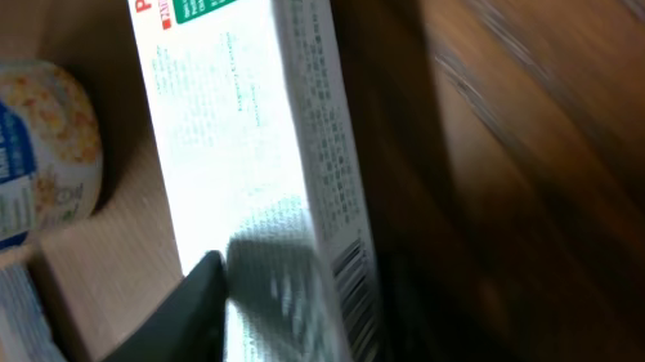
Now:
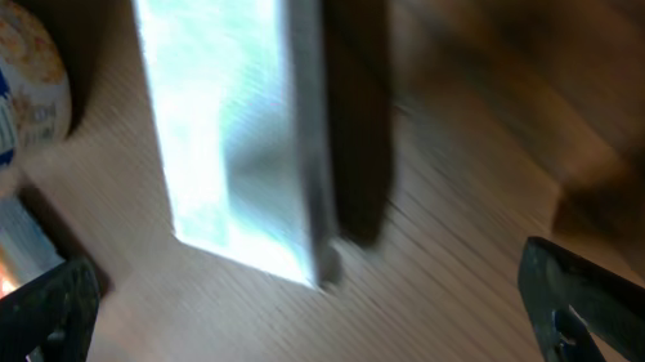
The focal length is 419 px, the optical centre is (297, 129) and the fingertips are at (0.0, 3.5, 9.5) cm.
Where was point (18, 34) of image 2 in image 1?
[61, 107]
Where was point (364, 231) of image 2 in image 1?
out of view
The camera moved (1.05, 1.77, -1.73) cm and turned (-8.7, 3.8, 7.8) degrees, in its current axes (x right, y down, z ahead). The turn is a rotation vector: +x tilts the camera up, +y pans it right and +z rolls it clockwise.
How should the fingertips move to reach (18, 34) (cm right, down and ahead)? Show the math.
Same point in image 1: (61, 107)
Lens distortion: small
Corrected for the turn = (61, 107) rotated by (8.7, -3.8, -7.8) degrees = (14, 76)
Shift in y = 76 - 34 = 42 px
Pixels from centre = 76 - 129 = -53 px
Depth = (focal length * move down - pixels from centre * move ahead) / shift = (419 * 1.77 - (-53) * (-1.73)) / 42 = (741.63 - 91.69) / 42 = 649.94 / 42 = 15.5 cm
Right of the camera = (x - centre x) * depth / focal length = (18 - 297) * 15.5 / 419 = -10.3 cm
Down from the camera = (y - centre y) * depth / focal length = (34 - 129) * 15.5 / 419 = -3.5 cm
Offset = (right, down, depth) - fingertips = (-10.3, -3.5, 15.5) - (0.0, 3.5, 9.5) = (-10.3, -7.0, 6.0) cm
Would closing now pinch that exact spot? no
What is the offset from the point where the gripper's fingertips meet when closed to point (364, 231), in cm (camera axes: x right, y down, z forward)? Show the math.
Same point in image 1: out of view, so can't triangulate
Estimated depth: about 12.6 cm
Right of the camera = (x - centre x) * depth / focal length = (364 - 297) * 12.6 / 419 = 2.0 cm
Down from the camera = (y - centre y) * depth / focal length = (231 - 129) * 12.6 / 419 = 3.1 cm
Offset = (right, down, depth) - fingertips = (2.0, 3.1, 12.6) - (0.0, 3.5, 9.5) = (2.0, -0.4, 3.1) cm
Would closing now pinch that exact spot? no
